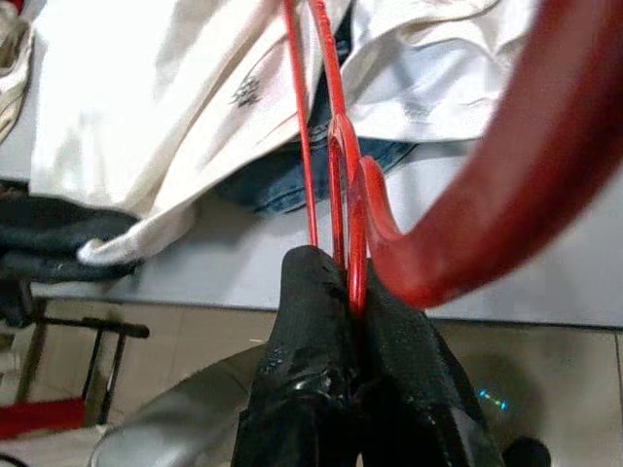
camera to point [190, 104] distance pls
20.5 cm

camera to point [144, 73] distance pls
21.3 cm

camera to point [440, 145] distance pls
17.4 cm

